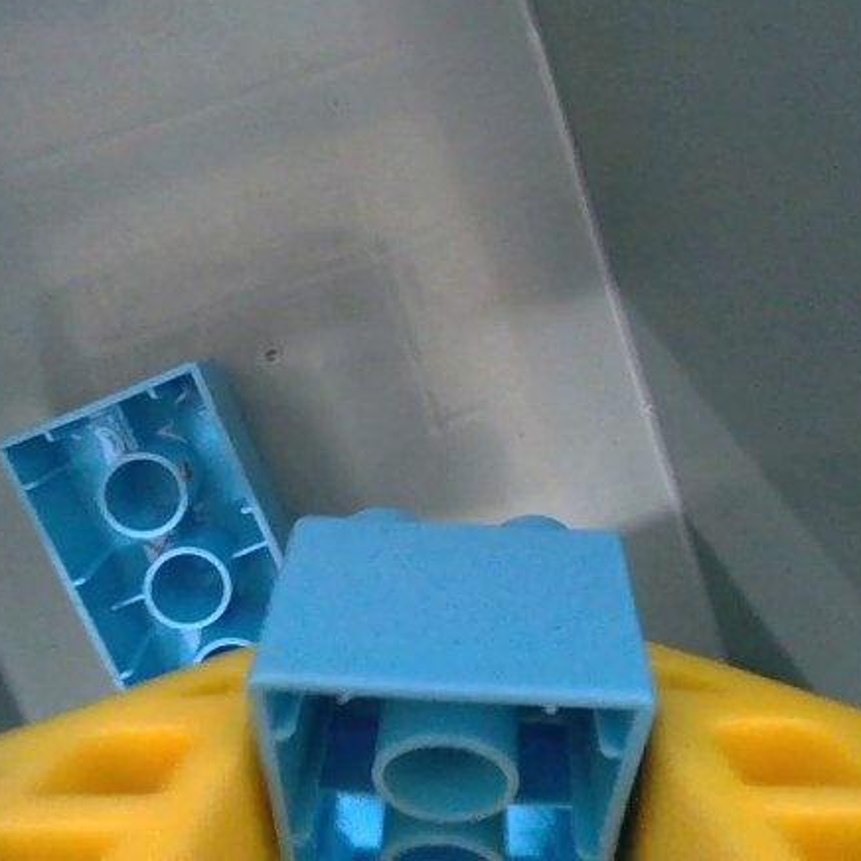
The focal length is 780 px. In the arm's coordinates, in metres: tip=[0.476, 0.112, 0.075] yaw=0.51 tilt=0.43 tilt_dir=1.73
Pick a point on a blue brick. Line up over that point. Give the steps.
Blue brick: at (443, 644)
Going straight down, the gripper lands at: (449, 682)
Gap right in the image: about -0.004 m
Gap up in the image: about 0.015 m
Image right, in the arm's axes = (cos(yaw), sin(yaw)) = (cos(0.51), sin(0.51)) = (0.873, 0.488)
Image up, in the arm's axes = (-sin(yaw), cos(yaw)) = (-0.488, 0.873)
Move = gap right * image right + gap up * image up = -0.004 * (0.873, 0.488) + 0.015 * (-0.488, 0.873) = (-0.011, 0.011) m
Target = tip + move = (0.476, 0.112) + (-0.011, 0.011) = (0.465, 0.123) m
Distance to move = sqrt((-0.011)^2 + 0.011^2) = 0.016 m
Already lined up (within 0.02 m)? 0.016 < 0.02, so yes
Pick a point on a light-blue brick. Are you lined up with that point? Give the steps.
Light-blue brick: at (141, 536)
Going straight down, the gripper lands at: (449, 682)
Gap right in the image: about -0.043 m
Gap up in the image: about 0.011 m
Image right, in the arm's axes = (cos(yaw), sin(yaw)) = (cos(0.51), sin(0.51)) = (0.873, 0.488)
Image up, in the arm's axes = (-sin(yaw), cos(yaw)) = (-0.488, 0.873)
Move = gap right * image right + gap up * image up = -0.043 * (0.873, 0.488) + 0.011 * (-0.488, 0.873) = (-0.043, -0.011) m
Target = tip + move = (0.476, 0.112) + (-0.043, -0.011) = (0.433, 0.101) m
Distance to move = sqrt((-0.043)^2 + (-0.011)^2) = 0.044 m
Lined up (within 0.02 m)? 0.044 >= 0.02, so no
